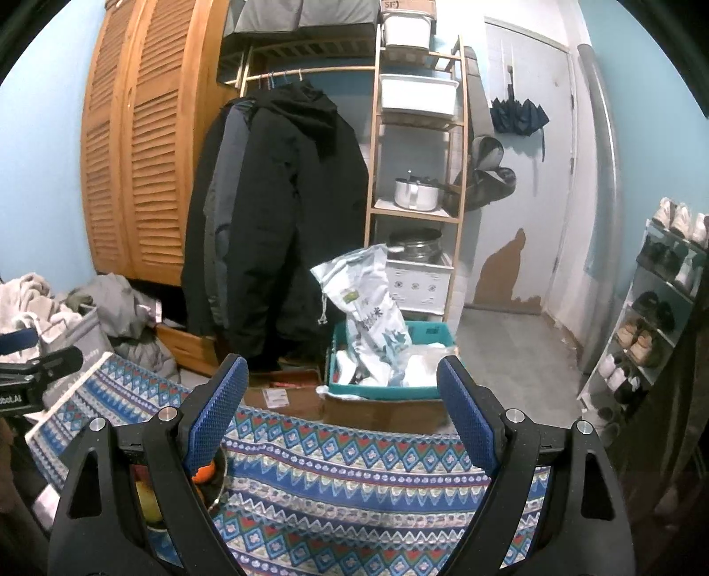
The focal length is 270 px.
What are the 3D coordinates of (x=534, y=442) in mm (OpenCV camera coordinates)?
(56, 45, 55)

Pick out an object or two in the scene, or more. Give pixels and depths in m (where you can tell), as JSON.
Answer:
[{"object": "pear", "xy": [149, 503]}, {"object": "cloth", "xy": [355, 479], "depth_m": 0.373}, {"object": "bowl", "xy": [220, 492], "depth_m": 0.303}, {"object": "shoe rack", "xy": [656, 310]}]

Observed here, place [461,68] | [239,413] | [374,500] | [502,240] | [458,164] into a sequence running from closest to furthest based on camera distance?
1. [374,500]
2. [239,413]
3. [461,68]
4. [458,164]
5. [502,240]

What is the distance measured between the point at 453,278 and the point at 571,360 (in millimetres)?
1124

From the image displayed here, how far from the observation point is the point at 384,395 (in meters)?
0.602

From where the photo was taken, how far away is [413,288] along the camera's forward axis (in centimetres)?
82.5

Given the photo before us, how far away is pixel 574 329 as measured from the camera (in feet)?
4.154

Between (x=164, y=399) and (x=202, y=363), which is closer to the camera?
(x=164, y=399)

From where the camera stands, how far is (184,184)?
67.3cm

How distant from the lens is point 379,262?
2.367 feet

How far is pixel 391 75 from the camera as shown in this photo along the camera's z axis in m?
0.587

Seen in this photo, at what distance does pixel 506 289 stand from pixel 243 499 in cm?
180.5

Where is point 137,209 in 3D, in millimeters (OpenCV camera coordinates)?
(-724, -272, 736)

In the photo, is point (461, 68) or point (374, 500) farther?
point (461, 68)

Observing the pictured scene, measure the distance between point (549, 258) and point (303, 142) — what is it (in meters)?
1.687

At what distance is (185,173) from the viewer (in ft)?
2.159

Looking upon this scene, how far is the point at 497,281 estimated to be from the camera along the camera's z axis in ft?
5.159

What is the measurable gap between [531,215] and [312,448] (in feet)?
5.593
